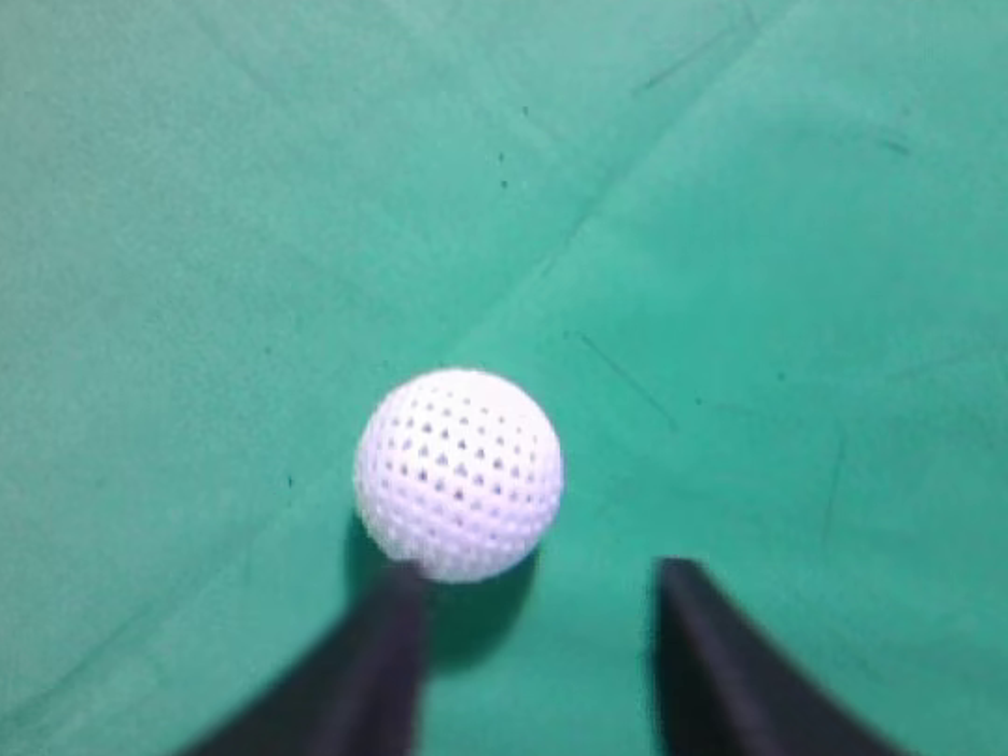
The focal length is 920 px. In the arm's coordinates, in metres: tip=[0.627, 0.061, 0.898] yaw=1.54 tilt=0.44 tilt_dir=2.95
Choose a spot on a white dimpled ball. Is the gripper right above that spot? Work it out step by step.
White dimpled ball: at (458, 456)
Where the gripper would land: (515, 559)
Error right in the image ~ -0.013 m
Error up in the image ~ 0.023 m
Image right, in the arm's axes = (cos(yaw), sin(yaw)) = (cos(1.54), sin(1.54)) = (0.031, 1.000)
Image up, in the arm's axes = (-sin(yaw), cos(yaw)) = (-1.000, 0.031)
Move = error right * image right + error up * image up = -0.013 * (0.031, 1.000) + 0.023 * (-1.000, 0.031) = (-0.023, -0.012) m
New position = tip + move = (0.627, 0.061) + (-0.023, -0.012) = (0.604, 0.049) m
Distance to move = sqrt((-0.023)**2 + (-0.012)**2) = 0.026 m
Lined up (within 0.02 m)? 0.026 >= 0.02, so no
